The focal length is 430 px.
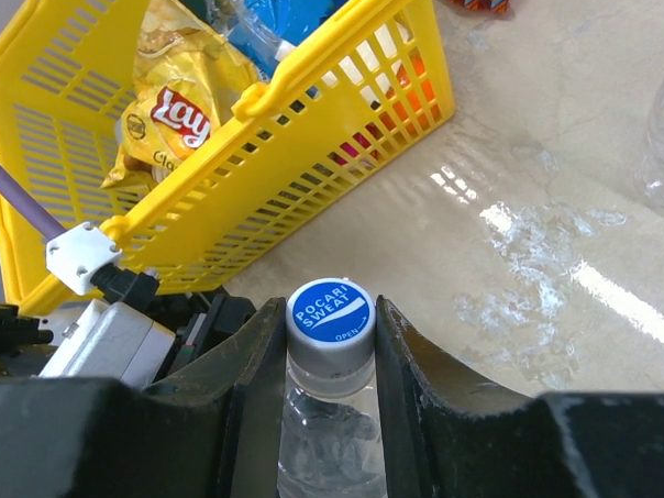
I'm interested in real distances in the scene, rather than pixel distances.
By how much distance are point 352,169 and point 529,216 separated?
0.594 feet

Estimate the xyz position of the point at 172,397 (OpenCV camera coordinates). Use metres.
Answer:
(-0.025, 0.024, 0.068)

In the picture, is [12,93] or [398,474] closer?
[398,474]

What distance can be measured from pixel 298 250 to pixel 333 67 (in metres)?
0.27

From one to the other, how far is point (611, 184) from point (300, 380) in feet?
1.21

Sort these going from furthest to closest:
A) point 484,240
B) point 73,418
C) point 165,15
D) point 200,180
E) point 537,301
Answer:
point 484,240 → point 537,301 → point 165,15 → point 200,180 → point 73,418

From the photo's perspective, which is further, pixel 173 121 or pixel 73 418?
pixel 173 121

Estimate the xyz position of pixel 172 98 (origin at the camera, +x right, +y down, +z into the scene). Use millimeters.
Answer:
(-142, -133, 384)

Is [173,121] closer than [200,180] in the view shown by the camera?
No

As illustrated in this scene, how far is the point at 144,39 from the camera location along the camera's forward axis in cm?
37.1

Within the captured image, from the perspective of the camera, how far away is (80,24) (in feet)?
1.56

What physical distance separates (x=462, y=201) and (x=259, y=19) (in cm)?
25.6

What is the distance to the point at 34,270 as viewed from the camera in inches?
15.71

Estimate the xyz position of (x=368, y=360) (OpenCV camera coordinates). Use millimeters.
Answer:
(12, 36, 140)

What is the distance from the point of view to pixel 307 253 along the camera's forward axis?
52.5cm

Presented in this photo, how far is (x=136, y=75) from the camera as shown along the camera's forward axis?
1.314 ft

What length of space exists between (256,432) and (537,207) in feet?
1.29

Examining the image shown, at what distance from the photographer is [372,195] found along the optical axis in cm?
49.5

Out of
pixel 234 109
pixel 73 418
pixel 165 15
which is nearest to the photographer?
pixel 73 418

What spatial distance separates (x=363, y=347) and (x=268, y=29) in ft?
1.06

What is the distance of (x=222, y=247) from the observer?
47.2 centimetres

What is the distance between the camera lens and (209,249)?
459 millimetres

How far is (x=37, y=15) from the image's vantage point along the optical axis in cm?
45.4
